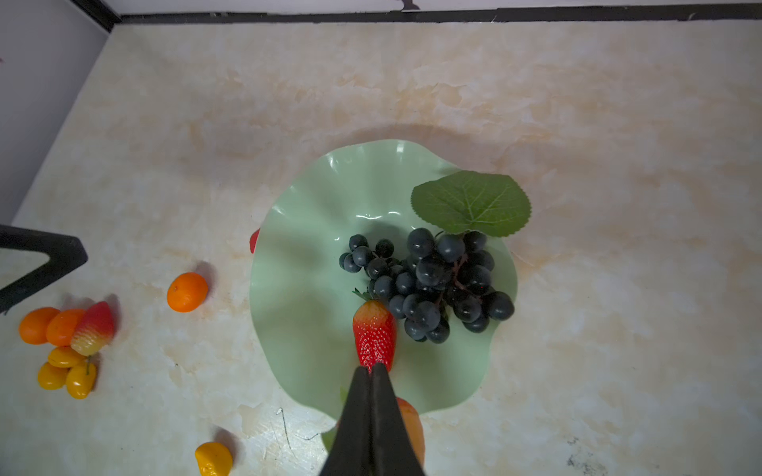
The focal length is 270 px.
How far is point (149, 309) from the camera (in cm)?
34.5
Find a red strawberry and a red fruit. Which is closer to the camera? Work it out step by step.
Red strawberry: pixel (93, 331), depth ≈ 32.6 cm
Red fruit: pixel (374, 326), depth ≈ 23.6 cm
Depths: 23.6 < 32.6
Closer: red fruit
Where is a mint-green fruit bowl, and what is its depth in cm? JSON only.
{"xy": [347, 197], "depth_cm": 28.4}
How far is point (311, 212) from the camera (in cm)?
27.7
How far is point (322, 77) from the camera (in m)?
0.37
